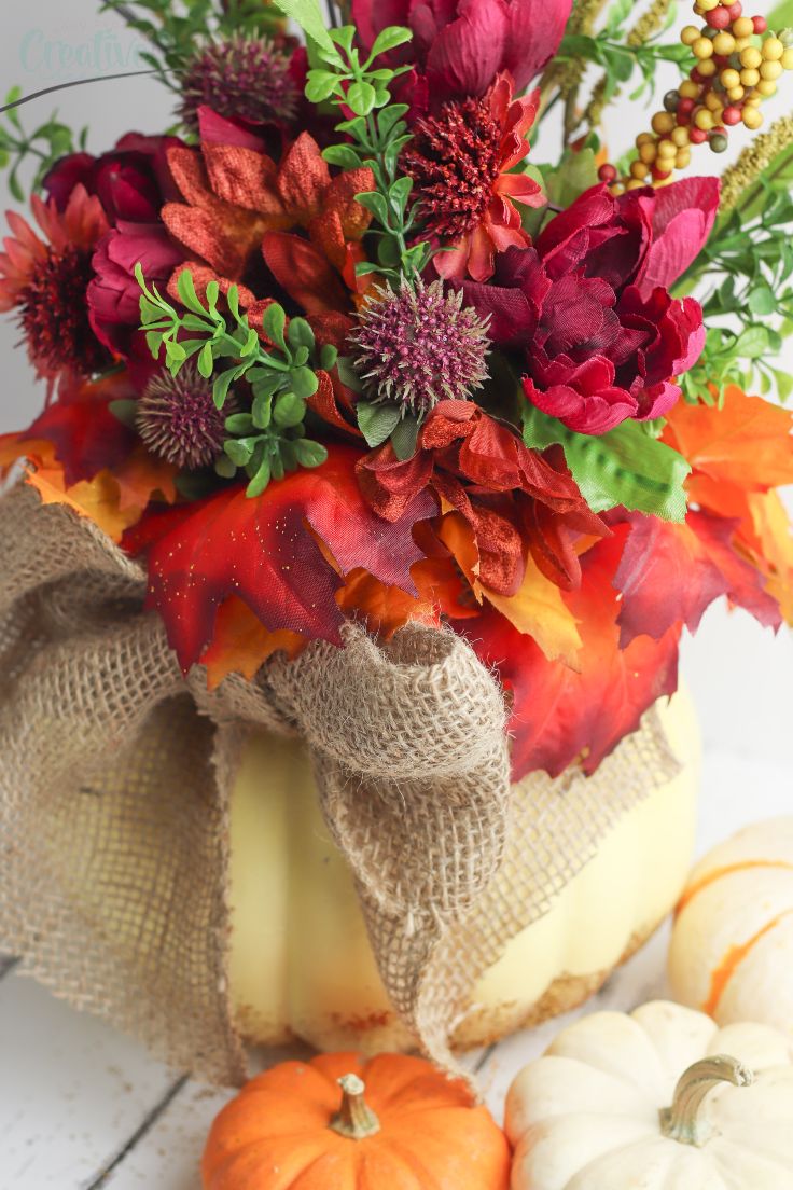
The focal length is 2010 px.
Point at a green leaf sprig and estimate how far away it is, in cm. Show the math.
Location: (252, 364)
Edges: (138, 264), (311, 467)
Size in pixels = √((311 − 138)² + (467 − 264)²) = 267 px
Physical size ≈ 9.8 cm
Distance from the camera = focal length × physical size / size in pixels = 2010 × 9.8 / 267 = 73.8 cm
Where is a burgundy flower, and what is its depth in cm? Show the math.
Location: (604, 305)
Edges: (544, 412), (678, 183)
Size in pixels = √((678 − 544)² + (412 − 183)²) = 265 px
Physical size ≈ 9.7 cm
Distance from the camera = focal length × physical size / size in pixels = 2010 × 9.7 / 265 = 73.6 cm
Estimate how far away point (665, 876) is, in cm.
91.7
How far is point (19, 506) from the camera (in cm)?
82.8
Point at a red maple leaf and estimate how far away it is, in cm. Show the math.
Location: (275, 553)
Edges: (149, 586), (436, 508)
Size in pixels = √((436 − 149)² + (586 − 508)²) = 297 px
Physical size ≈ 11.0 cm
Distance from the camera = focal length × physical size / size in pixels = 2010 × 11.0 / 297 = 74.4 cm
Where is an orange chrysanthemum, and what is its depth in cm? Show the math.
Location: (474, 178)
Edges: (460, 279), (501, 75)
Size in pixels = √((501 − 460)² + (279 − 75)²) = 208 px
Physical size ≈ 7.6 cm
Distance from the camera = focal length × physical size / size in pixels = 2010 × 7.6 / 208 = 73.4 cm
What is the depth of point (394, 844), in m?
0.802
